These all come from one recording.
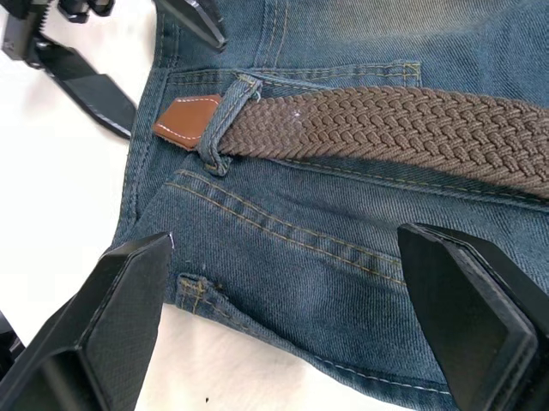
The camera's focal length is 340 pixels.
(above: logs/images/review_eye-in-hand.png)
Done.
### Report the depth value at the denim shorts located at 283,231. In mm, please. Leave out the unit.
134

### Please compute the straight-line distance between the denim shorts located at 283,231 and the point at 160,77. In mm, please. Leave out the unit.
131

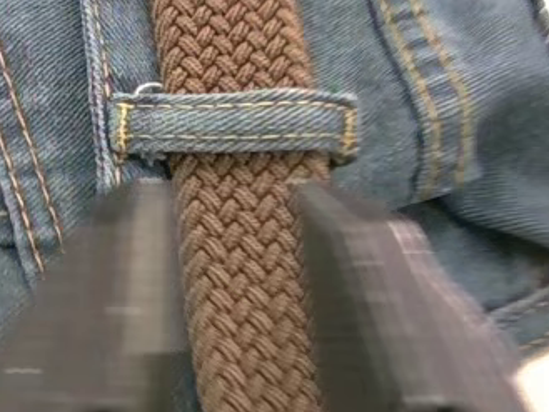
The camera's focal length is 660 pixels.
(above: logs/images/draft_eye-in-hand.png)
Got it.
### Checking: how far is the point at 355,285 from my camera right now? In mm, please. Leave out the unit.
73

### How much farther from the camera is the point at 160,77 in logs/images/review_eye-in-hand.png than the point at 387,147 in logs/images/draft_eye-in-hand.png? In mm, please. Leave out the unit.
62

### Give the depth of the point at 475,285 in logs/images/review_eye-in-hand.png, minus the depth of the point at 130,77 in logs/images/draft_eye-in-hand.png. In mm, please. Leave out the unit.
-63

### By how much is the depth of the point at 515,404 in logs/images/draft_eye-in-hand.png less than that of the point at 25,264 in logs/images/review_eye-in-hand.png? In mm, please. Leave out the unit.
124

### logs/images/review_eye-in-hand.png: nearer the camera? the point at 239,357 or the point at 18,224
point at 239,357

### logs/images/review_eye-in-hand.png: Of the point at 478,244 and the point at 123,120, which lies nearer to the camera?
point at 478,244

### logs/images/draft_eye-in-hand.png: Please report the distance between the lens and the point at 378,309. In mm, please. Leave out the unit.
69

